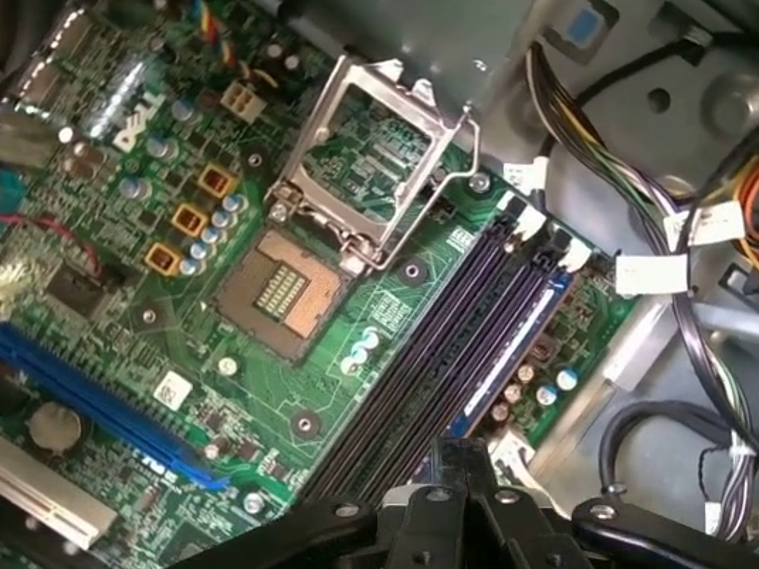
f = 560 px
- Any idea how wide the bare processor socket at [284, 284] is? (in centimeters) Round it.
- roughly 4 cm
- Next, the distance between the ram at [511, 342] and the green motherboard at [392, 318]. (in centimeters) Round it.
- It comes to 5 cm.
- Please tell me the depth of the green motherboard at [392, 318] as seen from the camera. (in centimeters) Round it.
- Close to 22 cm.
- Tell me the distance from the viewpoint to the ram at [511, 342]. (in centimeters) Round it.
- Its depth is about 21 cm.
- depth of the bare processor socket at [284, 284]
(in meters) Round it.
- The camera is 0.22 m from the bare processor socket at [284, 284].
